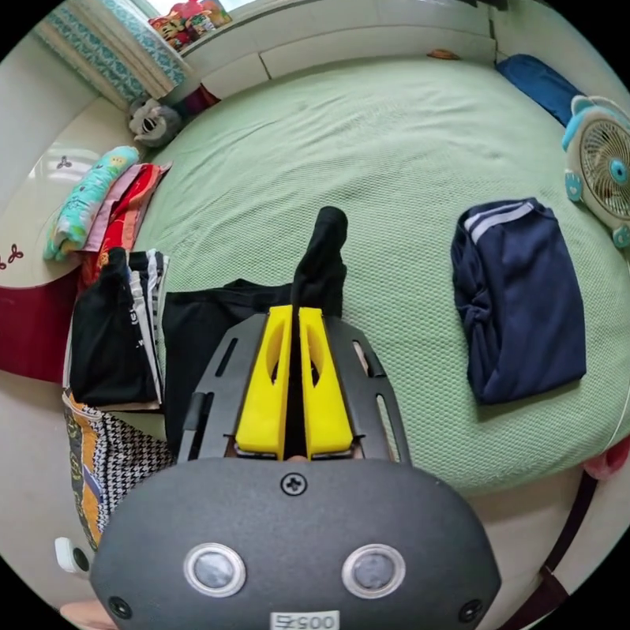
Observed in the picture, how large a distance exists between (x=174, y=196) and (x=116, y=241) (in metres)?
0.29

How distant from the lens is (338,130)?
20.24 inches

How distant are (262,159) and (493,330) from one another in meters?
0.70

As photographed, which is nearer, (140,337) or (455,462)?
(455,462)

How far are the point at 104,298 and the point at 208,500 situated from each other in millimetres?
620

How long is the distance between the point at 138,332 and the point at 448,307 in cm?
62.7

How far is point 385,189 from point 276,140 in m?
0.44

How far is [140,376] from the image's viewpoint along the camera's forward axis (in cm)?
40.1

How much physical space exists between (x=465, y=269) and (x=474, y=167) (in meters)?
0.30

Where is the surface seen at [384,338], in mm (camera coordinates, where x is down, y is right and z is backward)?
(36, 108, -333)

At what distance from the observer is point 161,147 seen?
38.03 inches

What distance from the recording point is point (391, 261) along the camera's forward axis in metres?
0.36

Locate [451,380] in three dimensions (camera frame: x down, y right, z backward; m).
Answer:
(0.096, 0.203, -0.284)

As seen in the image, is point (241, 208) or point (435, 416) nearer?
point (435, 416)

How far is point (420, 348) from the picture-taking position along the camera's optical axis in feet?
1.02

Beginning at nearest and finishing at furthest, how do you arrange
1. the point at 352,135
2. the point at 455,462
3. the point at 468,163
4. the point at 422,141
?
the point at 455,462
the point at 468,163
the point at 422,141
the point at 352,135

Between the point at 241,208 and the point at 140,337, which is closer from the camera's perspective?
the point at 140,337

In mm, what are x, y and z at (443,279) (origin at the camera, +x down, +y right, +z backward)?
(-58, 207, -321)

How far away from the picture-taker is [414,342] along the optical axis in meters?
0.32

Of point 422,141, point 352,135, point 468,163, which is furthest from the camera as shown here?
point 352,135

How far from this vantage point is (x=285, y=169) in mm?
504

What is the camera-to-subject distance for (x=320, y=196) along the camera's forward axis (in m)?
0.44

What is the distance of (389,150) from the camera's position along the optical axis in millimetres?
424
